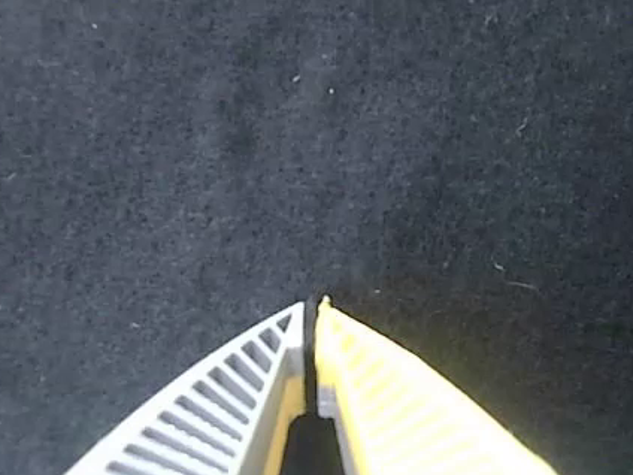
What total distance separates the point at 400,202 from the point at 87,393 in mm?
74

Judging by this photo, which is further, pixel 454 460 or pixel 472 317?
pixel 472 317

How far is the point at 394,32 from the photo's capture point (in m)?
0.140

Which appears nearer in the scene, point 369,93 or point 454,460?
point 454,460

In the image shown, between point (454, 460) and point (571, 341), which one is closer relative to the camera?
point (454, 460)

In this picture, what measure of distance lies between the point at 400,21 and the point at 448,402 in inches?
3.24

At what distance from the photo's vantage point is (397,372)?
0.102 m

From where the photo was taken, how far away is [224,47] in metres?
0.141

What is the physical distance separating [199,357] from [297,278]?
0.025 m

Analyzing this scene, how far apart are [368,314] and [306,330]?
13 mm

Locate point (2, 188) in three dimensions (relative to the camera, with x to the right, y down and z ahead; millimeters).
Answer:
(-64, -10, 142)

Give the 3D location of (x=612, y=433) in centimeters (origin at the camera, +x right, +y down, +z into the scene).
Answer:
(5.9, 3.9, 13.4)

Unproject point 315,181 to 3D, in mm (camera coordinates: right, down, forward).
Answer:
(0, -12, 139)

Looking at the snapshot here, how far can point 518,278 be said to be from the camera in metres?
0.137

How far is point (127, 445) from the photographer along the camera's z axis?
89 mm

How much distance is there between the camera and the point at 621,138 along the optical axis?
0.451ft

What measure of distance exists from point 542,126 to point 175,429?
93 millimetres

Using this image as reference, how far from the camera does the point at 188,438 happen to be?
0.091 meters

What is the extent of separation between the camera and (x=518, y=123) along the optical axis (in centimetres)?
13.8

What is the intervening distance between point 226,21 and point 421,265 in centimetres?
6.5

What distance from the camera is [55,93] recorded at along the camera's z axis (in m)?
0.142
